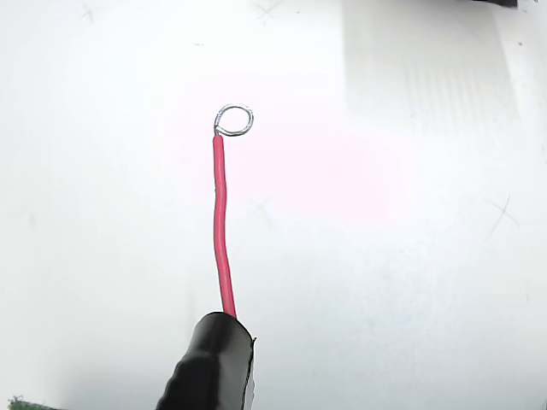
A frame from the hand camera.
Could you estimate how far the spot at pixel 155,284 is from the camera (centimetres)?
24.2 centimetres
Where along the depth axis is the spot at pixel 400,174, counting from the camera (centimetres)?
26.3 centimetres
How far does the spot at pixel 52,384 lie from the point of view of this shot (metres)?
0.221 metres
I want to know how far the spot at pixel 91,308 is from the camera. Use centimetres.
23.7 centimetres
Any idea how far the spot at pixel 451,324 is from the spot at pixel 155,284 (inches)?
4.9 inches
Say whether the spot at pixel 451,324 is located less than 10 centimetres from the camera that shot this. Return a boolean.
False
